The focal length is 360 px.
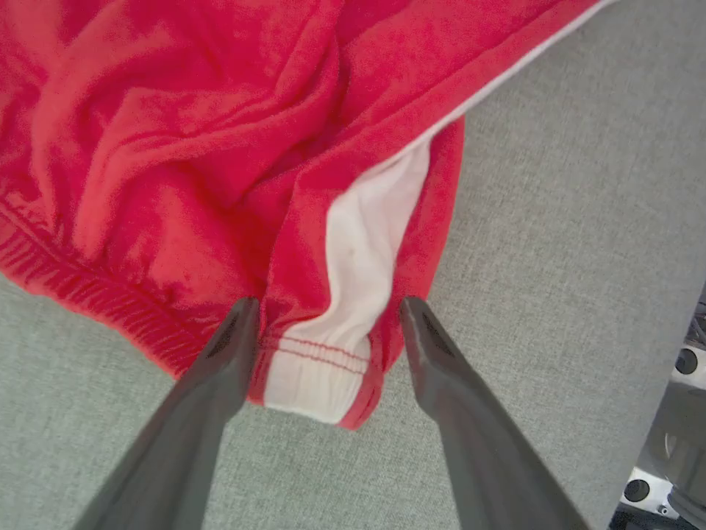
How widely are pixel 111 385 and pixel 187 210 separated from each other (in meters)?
0.085

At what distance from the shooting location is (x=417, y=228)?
14.1cm

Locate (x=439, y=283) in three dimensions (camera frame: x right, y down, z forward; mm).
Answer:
(37, 8, 156)

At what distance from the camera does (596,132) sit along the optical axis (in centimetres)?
16.4

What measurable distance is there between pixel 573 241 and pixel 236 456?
6.84 inches

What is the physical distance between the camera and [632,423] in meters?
0.167

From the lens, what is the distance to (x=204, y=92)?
0.133 m

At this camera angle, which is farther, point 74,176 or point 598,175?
point 598,175

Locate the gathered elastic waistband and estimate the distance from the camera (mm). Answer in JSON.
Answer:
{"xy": [59, 273], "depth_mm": 130}

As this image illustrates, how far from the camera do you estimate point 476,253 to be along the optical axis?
0.517 feet

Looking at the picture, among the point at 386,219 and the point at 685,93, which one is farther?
the point at 685,93

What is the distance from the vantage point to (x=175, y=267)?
12.9cm

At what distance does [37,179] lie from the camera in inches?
5.09

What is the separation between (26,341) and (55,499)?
7.0cm

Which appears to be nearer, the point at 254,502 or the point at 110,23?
the point at 110,23

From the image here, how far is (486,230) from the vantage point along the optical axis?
158 mm

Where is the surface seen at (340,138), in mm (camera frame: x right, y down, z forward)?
(-5, -48, 135)

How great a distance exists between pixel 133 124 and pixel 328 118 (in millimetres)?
72
